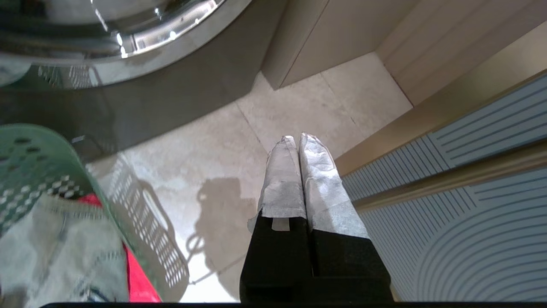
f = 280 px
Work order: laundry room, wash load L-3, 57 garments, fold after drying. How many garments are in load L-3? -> 57 garments
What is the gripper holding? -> Nothing, it looks empty.
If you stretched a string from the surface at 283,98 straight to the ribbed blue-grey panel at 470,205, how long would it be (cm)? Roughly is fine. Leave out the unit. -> 66
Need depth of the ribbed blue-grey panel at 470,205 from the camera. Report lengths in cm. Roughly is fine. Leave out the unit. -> 43
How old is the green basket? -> Can't tell from the photo.
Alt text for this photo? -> Gripper above a tiled floor beside a laundry basket
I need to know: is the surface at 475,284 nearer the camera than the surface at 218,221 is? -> yes
